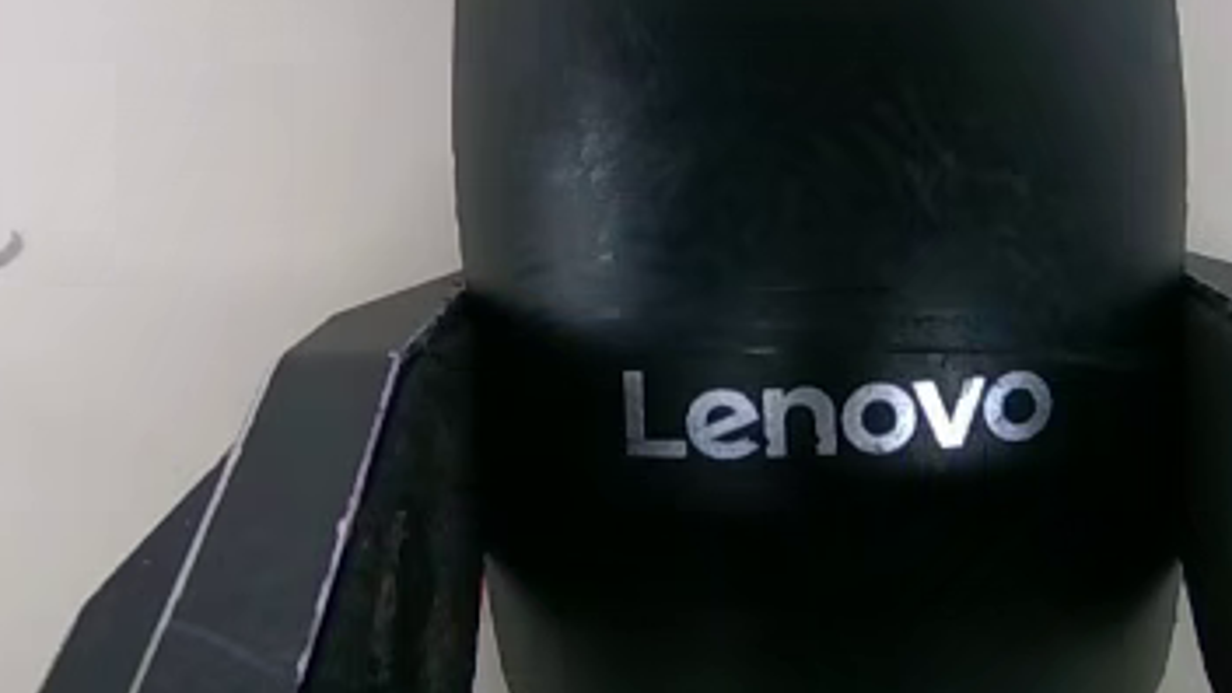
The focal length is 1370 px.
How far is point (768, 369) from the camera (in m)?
0.080
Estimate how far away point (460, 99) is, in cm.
10.1
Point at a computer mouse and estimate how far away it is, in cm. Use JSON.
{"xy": [820, 106], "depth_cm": 8.5}
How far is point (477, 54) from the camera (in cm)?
10.0
